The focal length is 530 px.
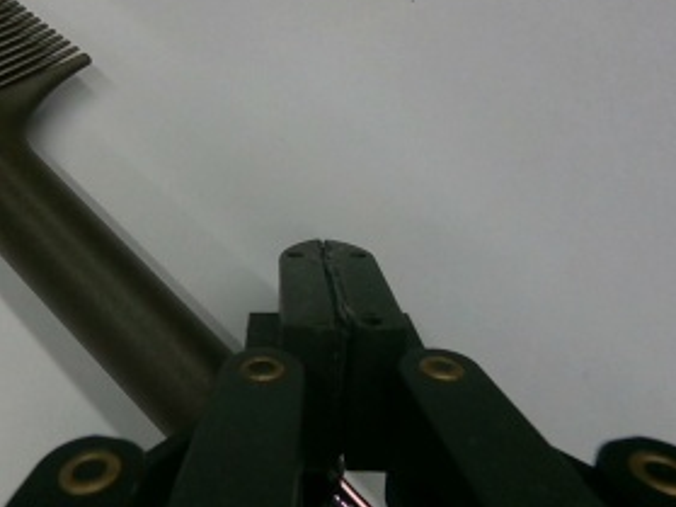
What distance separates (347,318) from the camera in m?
0.079

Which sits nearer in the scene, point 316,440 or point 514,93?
point 316,440

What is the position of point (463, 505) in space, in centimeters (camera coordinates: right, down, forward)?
(1.3, 2.6, 5.5)

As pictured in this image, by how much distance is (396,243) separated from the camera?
132mm

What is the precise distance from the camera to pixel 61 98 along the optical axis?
0.391 feet

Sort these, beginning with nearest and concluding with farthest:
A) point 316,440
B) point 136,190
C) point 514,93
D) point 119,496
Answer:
point 119,496 → point 316,440 → point 136,190 → point 514,93

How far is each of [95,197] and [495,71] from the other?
4.79 inches

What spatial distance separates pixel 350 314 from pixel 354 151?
69 millimetres

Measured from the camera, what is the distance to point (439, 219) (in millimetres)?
138

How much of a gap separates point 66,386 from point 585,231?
13.4 centimetres

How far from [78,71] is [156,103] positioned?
20mm

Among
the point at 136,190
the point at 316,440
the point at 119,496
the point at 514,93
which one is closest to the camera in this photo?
the point at 119,496

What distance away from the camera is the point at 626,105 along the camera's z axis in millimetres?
175

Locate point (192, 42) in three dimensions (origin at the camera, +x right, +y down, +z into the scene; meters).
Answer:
(-0.039, -0.057, 0.138)

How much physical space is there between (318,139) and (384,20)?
50 millimetres

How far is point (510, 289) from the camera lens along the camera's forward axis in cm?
13.6

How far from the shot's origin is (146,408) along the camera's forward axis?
83mm

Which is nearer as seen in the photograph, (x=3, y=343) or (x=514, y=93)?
(x=3, y=343)

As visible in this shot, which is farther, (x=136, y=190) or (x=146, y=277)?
(x=136, y=190)

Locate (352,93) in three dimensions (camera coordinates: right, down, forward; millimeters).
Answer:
(4, -44, 146)

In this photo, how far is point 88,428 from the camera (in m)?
0.094

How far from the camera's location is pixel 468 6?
0.173 metres

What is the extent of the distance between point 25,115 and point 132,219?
31 millimetres
